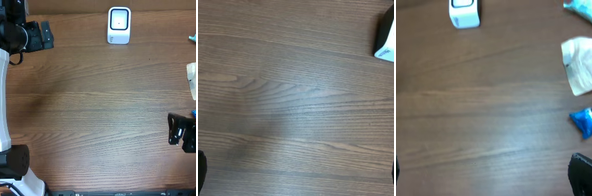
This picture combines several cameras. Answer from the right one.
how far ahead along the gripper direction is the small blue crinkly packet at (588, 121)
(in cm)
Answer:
Around 23.5 cm forward.
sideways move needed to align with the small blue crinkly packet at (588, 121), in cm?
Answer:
21.5 cm to the right, approximately.
